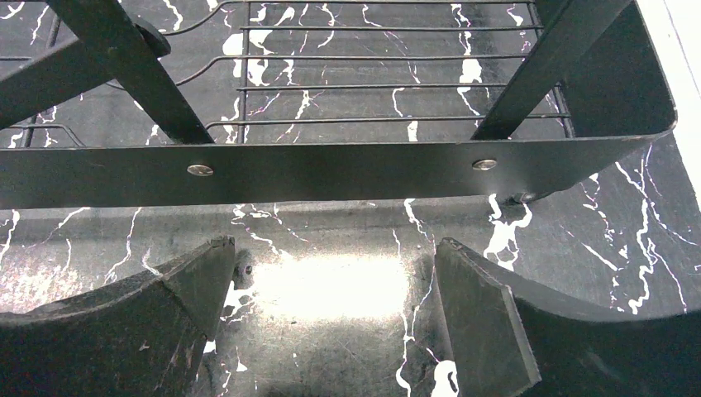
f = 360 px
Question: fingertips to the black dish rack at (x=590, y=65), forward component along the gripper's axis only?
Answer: It's 5.8cm.

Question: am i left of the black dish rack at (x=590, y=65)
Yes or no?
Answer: yes

